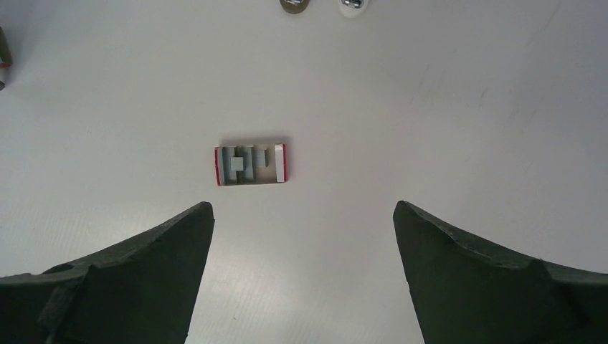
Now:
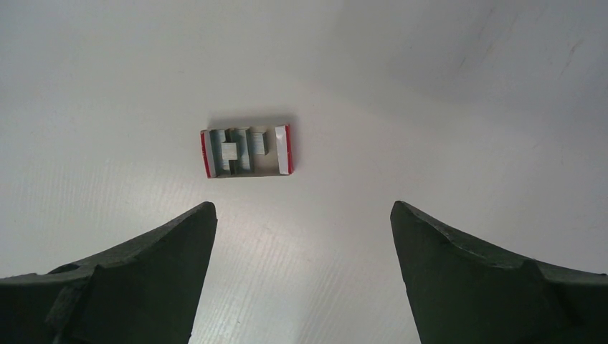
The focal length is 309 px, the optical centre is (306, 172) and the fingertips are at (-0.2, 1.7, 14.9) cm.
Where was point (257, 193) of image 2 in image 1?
[257, 201]
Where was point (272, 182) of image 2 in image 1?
[270, 190]
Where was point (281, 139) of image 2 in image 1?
[279, 153]
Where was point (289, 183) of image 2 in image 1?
[284, 191]
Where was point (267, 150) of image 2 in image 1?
[267, 163]
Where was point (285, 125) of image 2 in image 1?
[282, 143]
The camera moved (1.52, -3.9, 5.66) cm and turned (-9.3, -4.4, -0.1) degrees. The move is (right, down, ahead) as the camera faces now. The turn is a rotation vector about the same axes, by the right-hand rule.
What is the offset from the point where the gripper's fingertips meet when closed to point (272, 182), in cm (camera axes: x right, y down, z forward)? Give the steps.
Same point in image 1: (270, 190)
Lens distortion: small
Corrected for the turn = (270, 190) rotated by (9.3, 4.4, 0.1) degrees = (294, 140)
Shift in y = 140 - 182 = -42 px
Pixels from centre = 140 - 172 = -32 px
Depth = (focal length * move down - pixels from centre * move ahead) / shift = (309 * (-3.9) - (-32) * 5.66) / (-42) = (-1205.1 - (-181.12)) / (-42) = -1023.98 / (-42) = 24.4 cm
Right of the camera = (x - centre x) * depth / focal length = (272 - 306) * 24.4 / 309 = -2.7 cm
Down from the camera = (y - centre y) * depth / focal length = (182 - 172) * 24.4 / 309 = 0.8 cm
Offset = (right, down, depth) - fingertips = (-2.7, 0.8, 24.4) - (-0.2, 1.7, 14.9) = (-2.5, -0.9, 9.5) cm
Between the fingers? no
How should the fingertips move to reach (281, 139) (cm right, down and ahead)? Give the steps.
Same point in image 1: (279, 153)
Lens distortion: small
Corrected for the turn = (279, 153) rotated by (9.3, 4.4, 0.1) degrees = (303, 102)
Shift in y = 102 - 139 = -37 px
Pixels from centre = 102 - 172 = -70 px
Depth = (focal length * move down - pixels from centre * move ahead) / shift = (309 * (-3.9) - (-70) * 5.66) / (-37) = (-1205.1 - (-396.2)) / (-37) = -808.9 / (-37) = 21.9 cm
Right of the camera = (x - centre x) * depth / focal length = (281 - 306) * 21.9 / 309 = -1.8 cm
Down from the camera = (y - centre y) * depth / focal length = (139 - 172) * 21.9 / 309 = -2.3 cm
Offset = (right, down, depth) - fingertips = (-1.8, -2.3, 21.9) - (-0.2, 1.7, 14.9) = (-1.6, -4.0, 7.0) cm
Between the fingers? no
